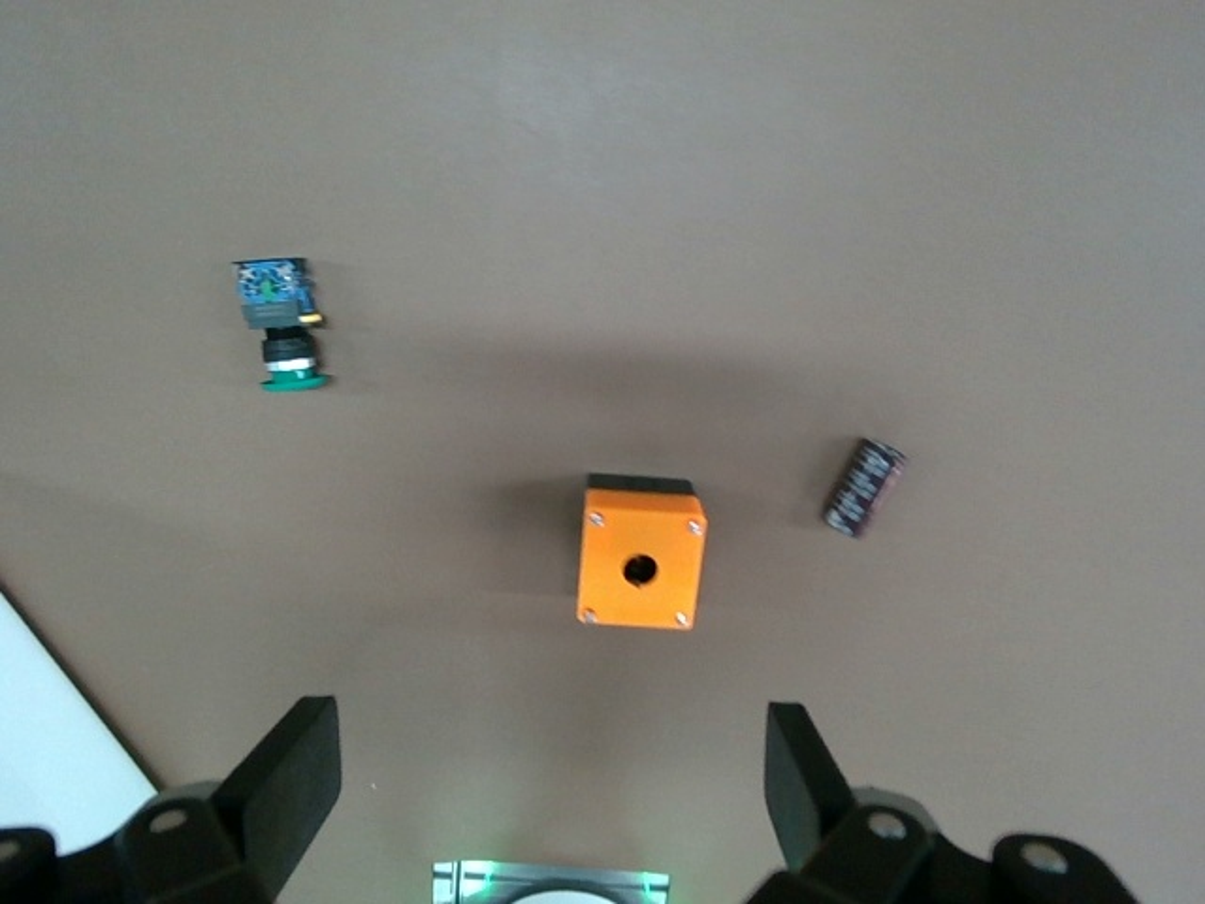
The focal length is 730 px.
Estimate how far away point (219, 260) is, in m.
0.444
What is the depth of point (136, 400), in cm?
47.1
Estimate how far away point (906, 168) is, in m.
0.433
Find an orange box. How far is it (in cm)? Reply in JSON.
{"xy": [642, 522], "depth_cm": 43.8}
